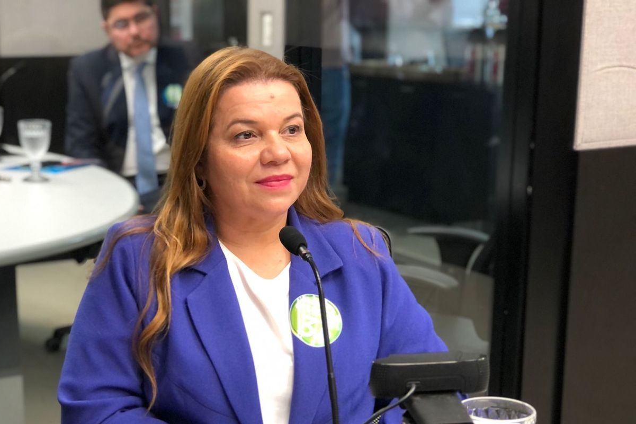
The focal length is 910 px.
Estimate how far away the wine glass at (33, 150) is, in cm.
262.7
